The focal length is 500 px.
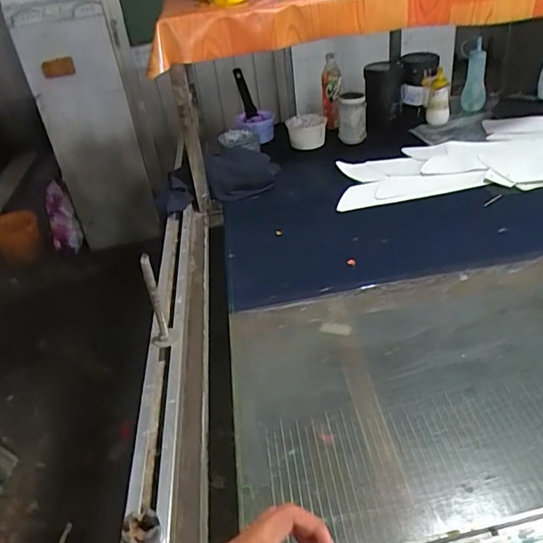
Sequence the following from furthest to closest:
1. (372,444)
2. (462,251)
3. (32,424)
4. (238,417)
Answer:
1. (32,424)
2. (462,251)
3. (238,417)
4. (372,444)

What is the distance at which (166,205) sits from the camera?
114.4 centimetres

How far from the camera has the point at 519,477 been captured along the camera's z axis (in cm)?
56.1

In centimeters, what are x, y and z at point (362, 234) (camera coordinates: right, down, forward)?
(18.6, -7.5, 101.8)

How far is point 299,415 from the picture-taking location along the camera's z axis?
2.193 feet

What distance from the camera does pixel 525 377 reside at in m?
0.674

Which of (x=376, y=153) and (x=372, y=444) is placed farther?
(x=376, y=153)

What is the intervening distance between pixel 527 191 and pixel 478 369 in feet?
1.907

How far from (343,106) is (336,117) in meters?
0.052

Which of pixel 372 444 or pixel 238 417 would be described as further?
pixel 238 417

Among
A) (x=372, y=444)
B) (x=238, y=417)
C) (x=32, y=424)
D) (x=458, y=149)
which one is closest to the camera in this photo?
(x=372, y=444)

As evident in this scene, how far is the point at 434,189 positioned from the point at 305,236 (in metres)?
0.364

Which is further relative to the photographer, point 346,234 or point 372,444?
point 346,234

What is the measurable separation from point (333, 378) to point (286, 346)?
0.319 feet

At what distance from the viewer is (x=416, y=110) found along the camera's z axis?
1.520 meters

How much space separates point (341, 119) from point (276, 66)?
0.881 meters

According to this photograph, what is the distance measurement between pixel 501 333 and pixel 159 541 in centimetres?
53.6

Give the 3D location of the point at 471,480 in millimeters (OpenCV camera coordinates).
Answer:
(223, 233, 564)

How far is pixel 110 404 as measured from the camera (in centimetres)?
200.8

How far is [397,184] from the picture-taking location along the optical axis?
1188 mm

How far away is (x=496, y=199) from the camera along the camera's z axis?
1079mm

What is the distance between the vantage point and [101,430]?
1.901 metres

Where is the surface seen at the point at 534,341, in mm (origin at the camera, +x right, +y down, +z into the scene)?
(379, 101, 722)
